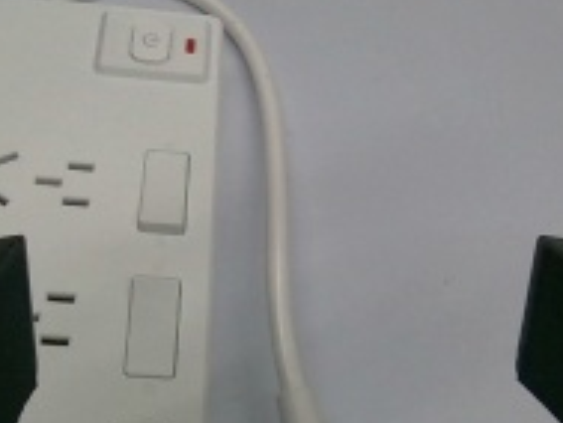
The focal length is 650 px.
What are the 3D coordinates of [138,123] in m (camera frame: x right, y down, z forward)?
(-0.047, -0.028, 0.210)

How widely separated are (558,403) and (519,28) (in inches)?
9.32

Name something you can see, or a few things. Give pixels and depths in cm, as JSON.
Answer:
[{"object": "red light", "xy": [192, 49], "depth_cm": 22.7}, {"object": "strip", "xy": [96, 239], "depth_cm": 18.7}]

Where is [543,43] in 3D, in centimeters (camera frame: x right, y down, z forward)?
(11.4, -7.3, 29.7)

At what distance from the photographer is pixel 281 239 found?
20.5cm

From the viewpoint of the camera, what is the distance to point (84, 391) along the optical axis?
6.47 inches

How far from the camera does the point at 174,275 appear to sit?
0.185 meters

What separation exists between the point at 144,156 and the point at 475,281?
0.400 ft

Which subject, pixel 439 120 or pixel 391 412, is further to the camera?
pixel 439 120

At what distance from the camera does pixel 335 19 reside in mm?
282

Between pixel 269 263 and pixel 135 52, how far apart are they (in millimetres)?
86

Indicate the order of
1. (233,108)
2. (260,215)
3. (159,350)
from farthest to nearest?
(233,108) → (260,215) → (159,350)

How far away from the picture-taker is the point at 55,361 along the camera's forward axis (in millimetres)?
167

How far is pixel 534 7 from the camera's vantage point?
0.308 meters

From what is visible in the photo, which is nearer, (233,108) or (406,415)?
(406,415)

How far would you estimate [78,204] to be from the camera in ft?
0.631

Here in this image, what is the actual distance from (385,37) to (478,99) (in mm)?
46

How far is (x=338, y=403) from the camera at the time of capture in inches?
7.89
